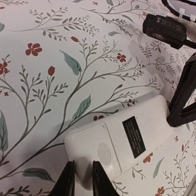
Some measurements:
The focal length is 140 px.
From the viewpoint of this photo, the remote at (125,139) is twelve centimetres away.
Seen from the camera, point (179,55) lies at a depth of twenty-six centimetres.
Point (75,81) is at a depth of thirteen centimetres.
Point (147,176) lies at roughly fourteen centimetres from the camera.
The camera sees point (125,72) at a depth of sixteen centimetres.
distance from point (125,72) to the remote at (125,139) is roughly eight centimetres
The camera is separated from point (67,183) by six centimetres.
